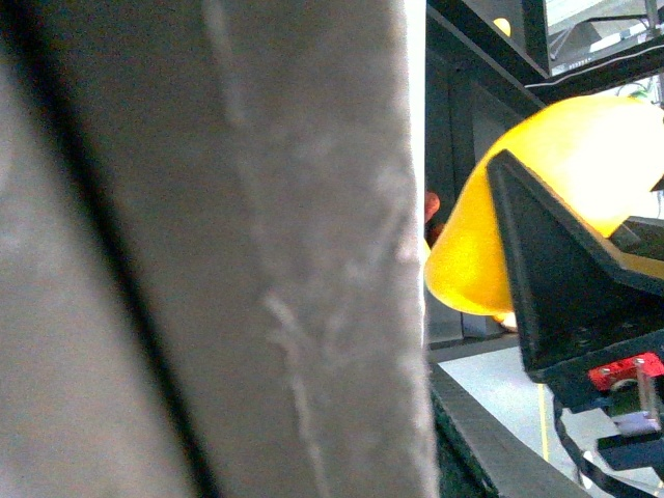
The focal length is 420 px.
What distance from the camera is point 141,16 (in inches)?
2.00

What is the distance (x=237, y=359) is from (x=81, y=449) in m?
0.023

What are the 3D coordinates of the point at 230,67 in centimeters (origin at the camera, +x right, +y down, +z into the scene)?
(-1.3, -2.4, 5.3)

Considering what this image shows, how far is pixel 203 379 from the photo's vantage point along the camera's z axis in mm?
64

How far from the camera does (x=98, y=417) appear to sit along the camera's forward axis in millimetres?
57

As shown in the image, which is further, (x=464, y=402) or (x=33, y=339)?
(x=464, y=402)

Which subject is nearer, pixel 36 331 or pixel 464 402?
pixel 36 331

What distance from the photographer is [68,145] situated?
0.055 meters

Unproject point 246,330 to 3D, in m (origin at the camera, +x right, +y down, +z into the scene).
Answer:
(-0.013, 0.011, 0.062)

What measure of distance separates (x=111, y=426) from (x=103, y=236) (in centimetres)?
2.7

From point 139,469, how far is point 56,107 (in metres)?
0.053

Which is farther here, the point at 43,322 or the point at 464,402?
the point at 464,402

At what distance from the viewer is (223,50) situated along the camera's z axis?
5.2cm

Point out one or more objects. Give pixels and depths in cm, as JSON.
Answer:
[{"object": "blurred grey-brown bar", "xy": [209, 250], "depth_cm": 5.9}]

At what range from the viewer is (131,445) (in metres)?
0.062

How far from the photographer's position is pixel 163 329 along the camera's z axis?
63 millimetres

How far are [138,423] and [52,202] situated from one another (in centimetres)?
3.4

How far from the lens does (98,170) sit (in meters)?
0.056
